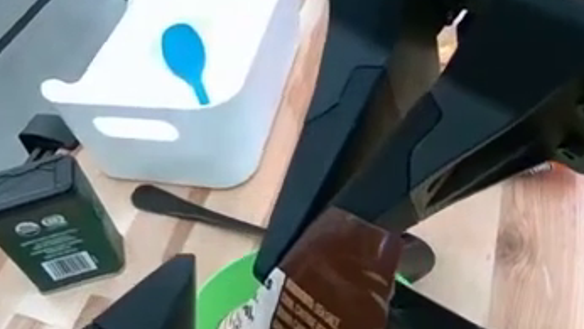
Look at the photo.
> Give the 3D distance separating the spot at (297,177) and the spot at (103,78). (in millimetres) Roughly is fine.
319
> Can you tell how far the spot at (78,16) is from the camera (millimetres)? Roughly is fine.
2155
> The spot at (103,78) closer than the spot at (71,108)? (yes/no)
No.
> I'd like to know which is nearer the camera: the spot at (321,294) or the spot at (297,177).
spot at (321,294)
